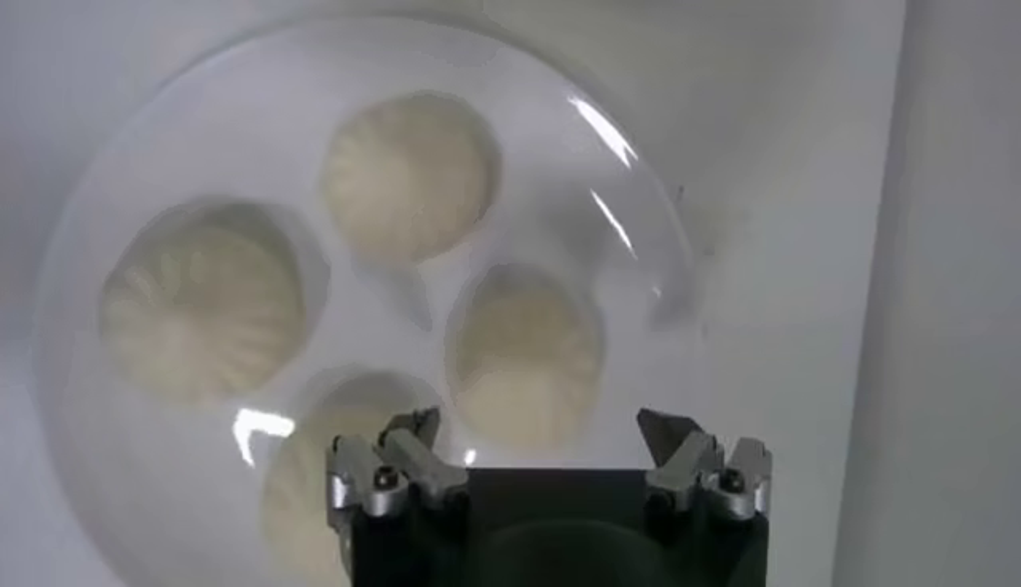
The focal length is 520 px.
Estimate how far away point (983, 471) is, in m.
0.326
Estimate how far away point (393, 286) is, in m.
0.269
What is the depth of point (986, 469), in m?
0.327
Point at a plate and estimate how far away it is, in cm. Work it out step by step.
Location: (161, 461)
Endpoints: (37, 389), (659, 183)
Span in the image = sqrt((659 - 37)^2 + (389 - 183)^2) = 655 px
True span ≈ 32.2 cm
Depth = focal length * true span / span in the image = 520 * 32.2 / 655 = 25.6 cm
